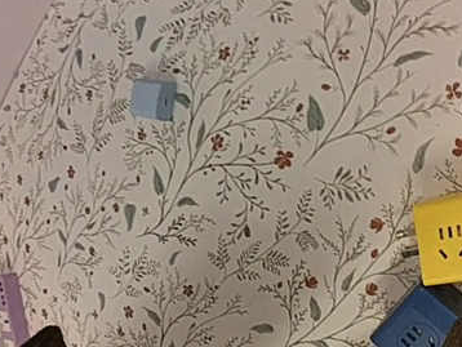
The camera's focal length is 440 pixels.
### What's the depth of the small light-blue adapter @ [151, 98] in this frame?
45.7 cm

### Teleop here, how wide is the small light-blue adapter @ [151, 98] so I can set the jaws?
4.8 cm

